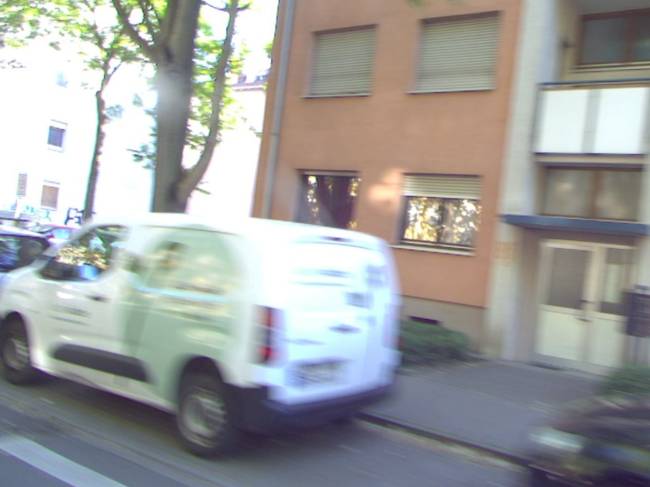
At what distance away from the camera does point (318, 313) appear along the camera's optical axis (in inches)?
198

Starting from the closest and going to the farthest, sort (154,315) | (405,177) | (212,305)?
(212,305), (154,315), (405,177)

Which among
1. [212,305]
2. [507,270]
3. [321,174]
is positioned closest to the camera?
[212,305]

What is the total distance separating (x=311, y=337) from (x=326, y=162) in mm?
9083

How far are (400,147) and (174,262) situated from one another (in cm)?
778

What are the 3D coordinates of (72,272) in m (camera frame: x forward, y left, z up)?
(6.52, 2.31, -0.28)

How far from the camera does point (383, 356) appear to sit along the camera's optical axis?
226 inches

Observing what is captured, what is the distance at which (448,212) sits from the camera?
12140mm

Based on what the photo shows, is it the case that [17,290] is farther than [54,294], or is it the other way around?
[17,290]

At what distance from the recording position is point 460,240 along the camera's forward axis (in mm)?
11961

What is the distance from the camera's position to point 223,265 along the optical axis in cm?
511

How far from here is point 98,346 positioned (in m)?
5.88

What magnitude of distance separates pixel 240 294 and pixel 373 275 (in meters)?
1.28

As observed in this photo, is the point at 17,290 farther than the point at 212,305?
Yes

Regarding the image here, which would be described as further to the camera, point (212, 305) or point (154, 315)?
point (154, 315)

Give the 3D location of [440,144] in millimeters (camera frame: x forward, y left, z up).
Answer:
(11890, -2170, 1787)

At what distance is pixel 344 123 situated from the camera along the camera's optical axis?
1352 centimetres

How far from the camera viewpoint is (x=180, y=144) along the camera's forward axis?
43.6ft

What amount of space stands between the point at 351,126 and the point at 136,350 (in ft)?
28.6

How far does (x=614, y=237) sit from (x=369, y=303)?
5897 mm

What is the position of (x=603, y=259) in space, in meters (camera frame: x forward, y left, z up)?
(9.96, -4.58, -0.23)

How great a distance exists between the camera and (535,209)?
10.8m

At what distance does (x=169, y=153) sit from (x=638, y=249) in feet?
28.8
